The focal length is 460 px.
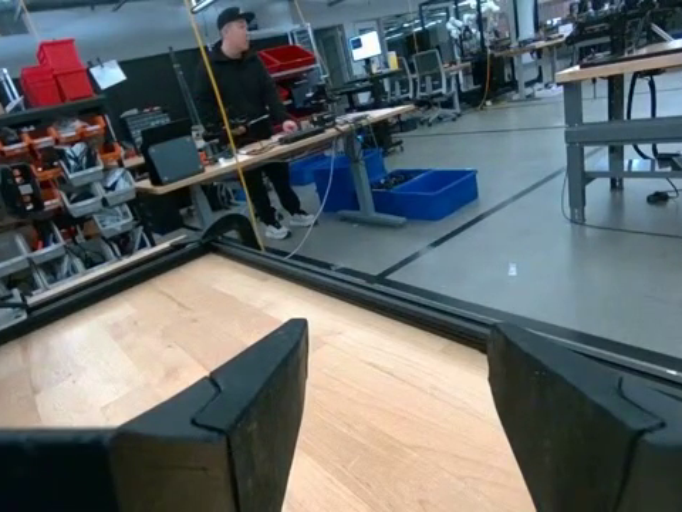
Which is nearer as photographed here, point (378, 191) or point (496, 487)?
point (496, 487)

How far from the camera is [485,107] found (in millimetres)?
5960

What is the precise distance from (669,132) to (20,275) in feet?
10.324

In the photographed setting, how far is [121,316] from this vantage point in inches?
24.89

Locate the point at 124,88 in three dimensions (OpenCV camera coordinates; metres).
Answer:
(-2.193, -1.690, 4.665)

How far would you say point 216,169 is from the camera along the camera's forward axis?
7.748 feet

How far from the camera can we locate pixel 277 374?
7.8 centimetres

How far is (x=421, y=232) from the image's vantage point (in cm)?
308.8

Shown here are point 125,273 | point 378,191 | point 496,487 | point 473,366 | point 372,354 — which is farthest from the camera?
point 378,191

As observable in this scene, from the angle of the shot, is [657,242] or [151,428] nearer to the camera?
[151,428]

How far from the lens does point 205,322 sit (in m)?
0.555

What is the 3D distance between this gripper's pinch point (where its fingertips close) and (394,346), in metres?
0.314

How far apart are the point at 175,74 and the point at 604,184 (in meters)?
4.270

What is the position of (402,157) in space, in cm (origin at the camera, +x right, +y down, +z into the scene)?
(65.8, -104.8, 487.2)

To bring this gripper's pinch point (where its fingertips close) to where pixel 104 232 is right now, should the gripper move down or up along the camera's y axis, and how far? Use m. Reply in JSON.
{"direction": "up", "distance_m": 0.130}

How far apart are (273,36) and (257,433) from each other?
5.330m

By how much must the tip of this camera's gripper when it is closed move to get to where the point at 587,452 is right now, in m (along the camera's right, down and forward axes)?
(0.024, 0.010, -0.042)

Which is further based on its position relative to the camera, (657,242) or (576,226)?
(576,226)

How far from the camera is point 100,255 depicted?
7.359 feet

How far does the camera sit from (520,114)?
5310mm

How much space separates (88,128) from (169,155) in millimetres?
367

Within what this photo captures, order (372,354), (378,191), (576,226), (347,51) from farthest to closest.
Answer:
(347,51)
(378,191)
(576,226)
(372,354)

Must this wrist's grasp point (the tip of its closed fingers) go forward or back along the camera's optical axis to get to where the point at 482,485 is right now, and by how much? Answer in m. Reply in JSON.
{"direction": "forward", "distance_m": 0.154}

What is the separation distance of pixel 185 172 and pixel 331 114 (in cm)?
116.1

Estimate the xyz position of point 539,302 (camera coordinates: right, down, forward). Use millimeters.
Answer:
(863, 201, 1972)

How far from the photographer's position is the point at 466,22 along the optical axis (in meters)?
5.231

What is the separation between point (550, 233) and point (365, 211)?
1.365 metres
